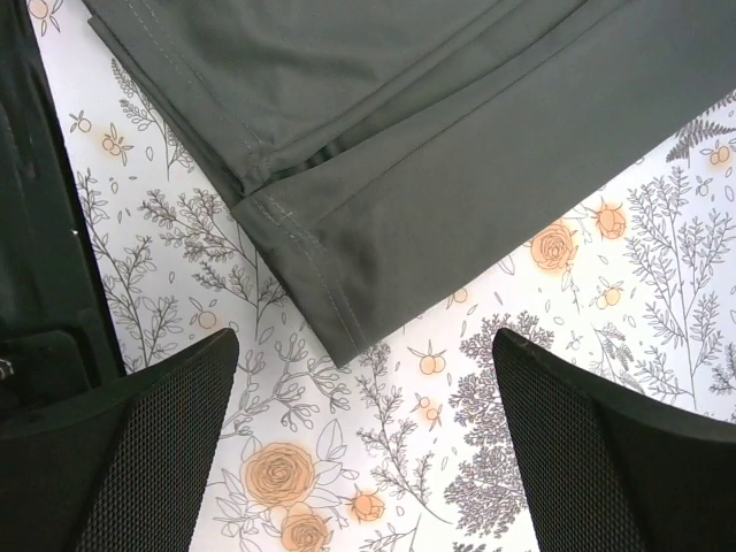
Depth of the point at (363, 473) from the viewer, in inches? 10.3
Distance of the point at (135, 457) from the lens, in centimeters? 8.5
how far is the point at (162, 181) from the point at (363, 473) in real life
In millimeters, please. 192
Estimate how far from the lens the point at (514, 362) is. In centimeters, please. 12.8
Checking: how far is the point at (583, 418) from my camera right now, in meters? 0.087
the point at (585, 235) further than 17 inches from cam no
